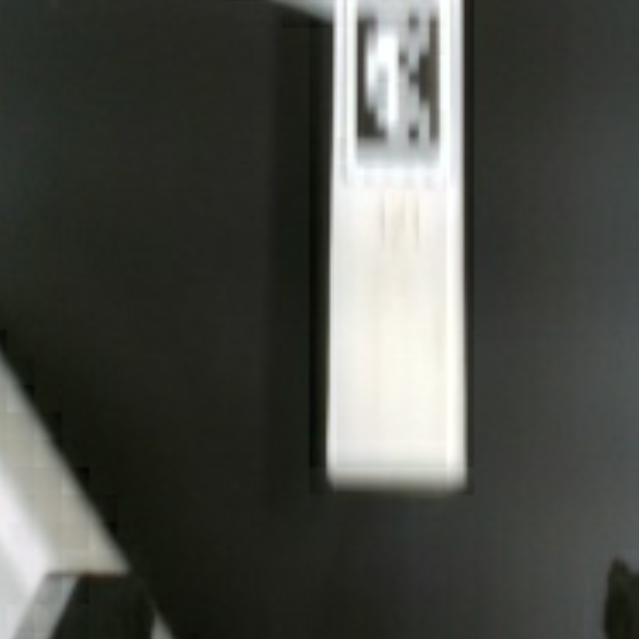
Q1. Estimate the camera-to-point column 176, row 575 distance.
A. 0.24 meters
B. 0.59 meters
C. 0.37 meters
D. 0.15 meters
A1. D.

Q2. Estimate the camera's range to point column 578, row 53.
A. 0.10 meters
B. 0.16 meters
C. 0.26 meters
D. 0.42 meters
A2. B.

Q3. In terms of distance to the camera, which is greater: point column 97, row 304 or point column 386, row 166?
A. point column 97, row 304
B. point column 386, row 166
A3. A.

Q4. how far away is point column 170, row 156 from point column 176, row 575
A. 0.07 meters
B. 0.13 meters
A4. A.

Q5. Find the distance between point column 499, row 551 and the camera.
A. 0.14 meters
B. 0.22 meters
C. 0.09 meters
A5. A.

